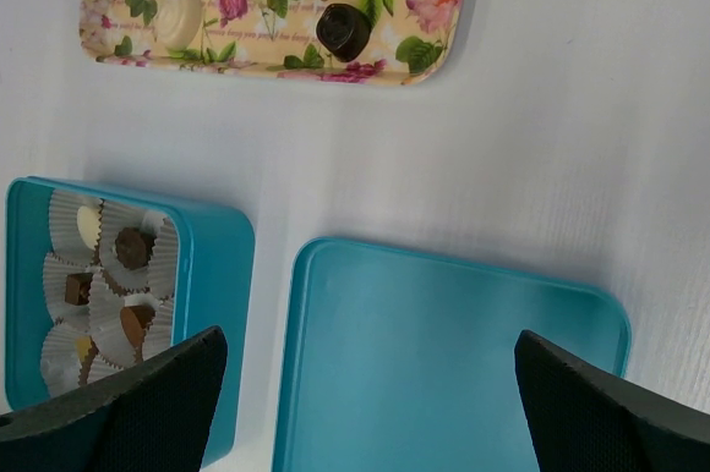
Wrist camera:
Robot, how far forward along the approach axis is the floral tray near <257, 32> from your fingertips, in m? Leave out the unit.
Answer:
0.226
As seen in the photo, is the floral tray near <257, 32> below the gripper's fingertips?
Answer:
no
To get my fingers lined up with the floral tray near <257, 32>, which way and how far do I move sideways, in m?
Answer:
left 0.073
